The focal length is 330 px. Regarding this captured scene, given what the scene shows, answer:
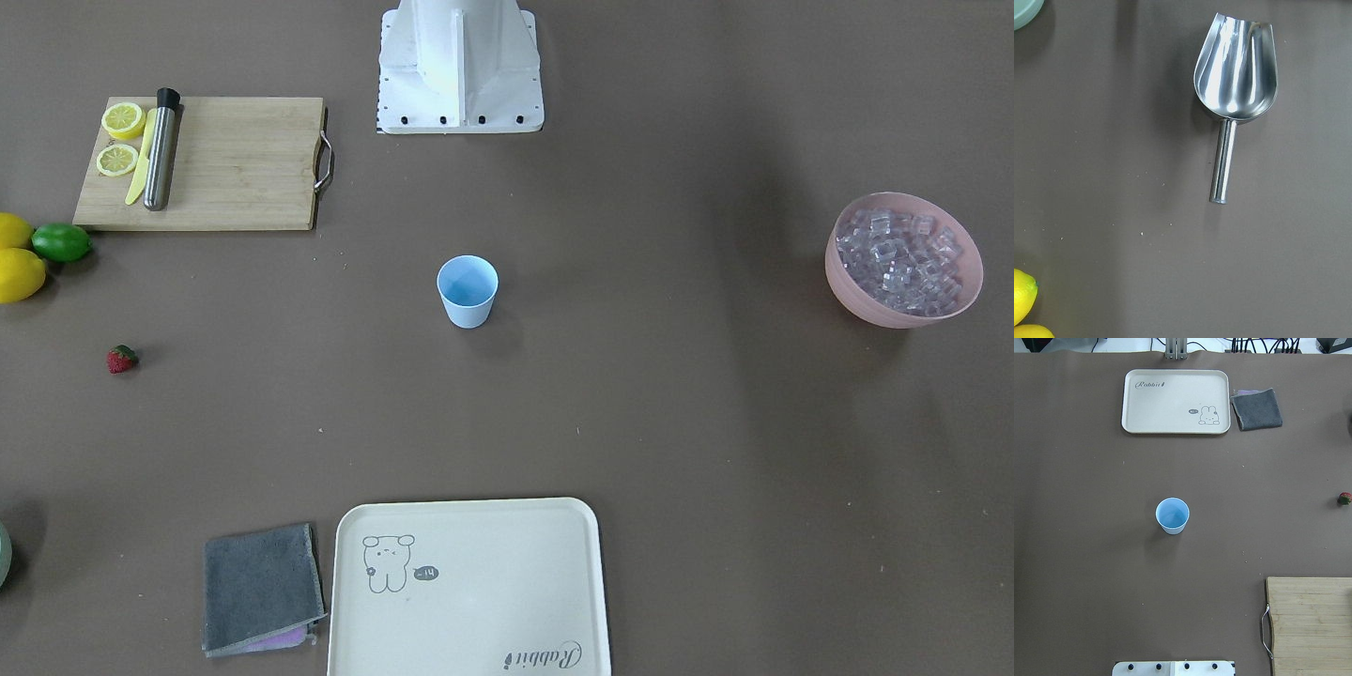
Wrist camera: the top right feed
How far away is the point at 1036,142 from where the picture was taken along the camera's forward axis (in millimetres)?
393

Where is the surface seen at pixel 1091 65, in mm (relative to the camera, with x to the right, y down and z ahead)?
(-115, -131, 405)

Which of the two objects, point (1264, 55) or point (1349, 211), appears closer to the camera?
point (1264, 55)

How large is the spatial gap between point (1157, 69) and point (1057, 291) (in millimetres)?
301

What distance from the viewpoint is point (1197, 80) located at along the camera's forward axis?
0.378 metres

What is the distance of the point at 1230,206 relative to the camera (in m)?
0.412

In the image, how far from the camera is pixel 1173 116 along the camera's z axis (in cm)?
41.1

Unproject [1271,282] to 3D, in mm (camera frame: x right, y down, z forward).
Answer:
(109, 141, 411)

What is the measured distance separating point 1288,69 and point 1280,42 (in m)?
0.037

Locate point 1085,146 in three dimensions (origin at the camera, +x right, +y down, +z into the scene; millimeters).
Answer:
(-121, -28, 399)

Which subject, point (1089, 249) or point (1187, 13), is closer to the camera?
point (1089, 249)

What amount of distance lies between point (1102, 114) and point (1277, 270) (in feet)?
0.959

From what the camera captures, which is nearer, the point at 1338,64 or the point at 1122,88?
the point at 1122,88

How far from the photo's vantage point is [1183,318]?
0.398 m

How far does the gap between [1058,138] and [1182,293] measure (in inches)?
9.66

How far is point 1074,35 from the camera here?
405 millimetres

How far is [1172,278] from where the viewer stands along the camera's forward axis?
0.400 meters

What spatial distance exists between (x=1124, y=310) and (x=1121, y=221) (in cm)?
10.8

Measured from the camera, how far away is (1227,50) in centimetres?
40.1

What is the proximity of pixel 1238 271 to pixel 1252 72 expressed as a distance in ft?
0.802

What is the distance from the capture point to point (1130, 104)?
40.7 centimetres
